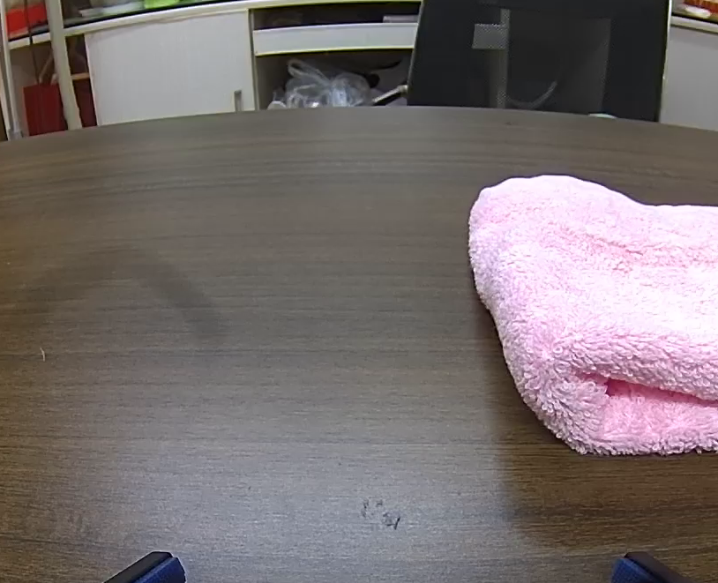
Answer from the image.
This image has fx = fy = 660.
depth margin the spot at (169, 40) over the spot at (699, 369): 50.3in.
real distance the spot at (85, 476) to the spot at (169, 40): 57.8in.
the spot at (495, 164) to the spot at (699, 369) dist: 10.6in.
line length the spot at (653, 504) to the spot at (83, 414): 7.2in.
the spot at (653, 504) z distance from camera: 6.4in.
